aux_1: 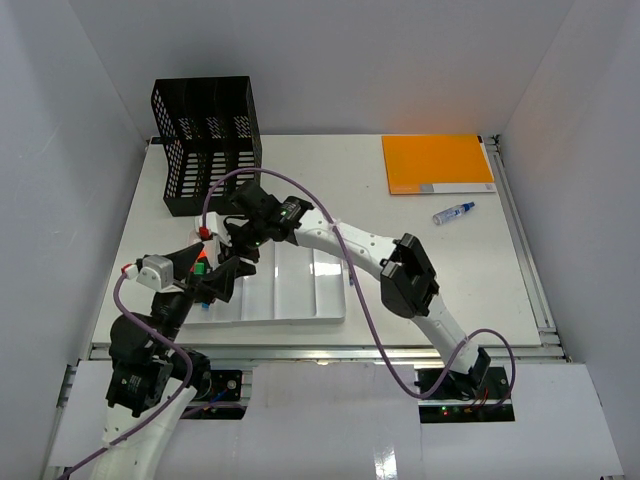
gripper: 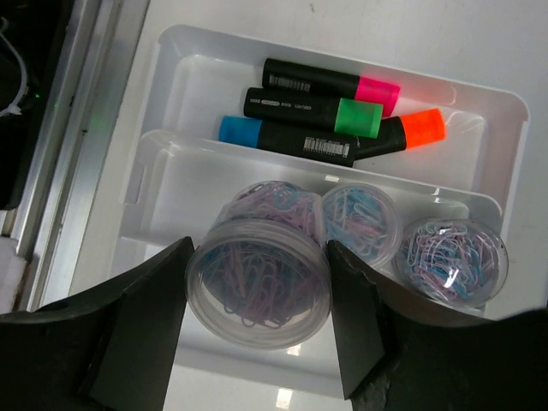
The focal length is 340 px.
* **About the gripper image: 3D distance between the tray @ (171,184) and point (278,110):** 10.4 cm
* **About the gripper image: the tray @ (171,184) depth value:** 27.2 cm
